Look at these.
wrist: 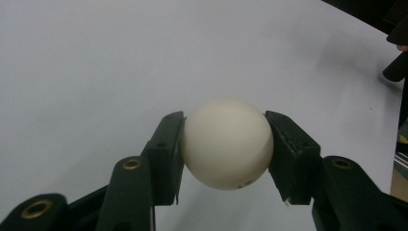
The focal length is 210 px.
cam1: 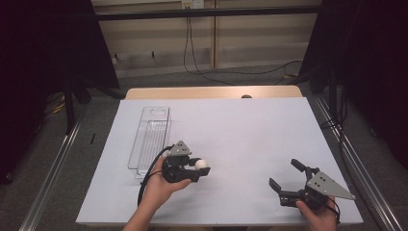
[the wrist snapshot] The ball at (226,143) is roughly 0.034 metres across.
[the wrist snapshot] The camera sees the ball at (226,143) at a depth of 0.070 metres.
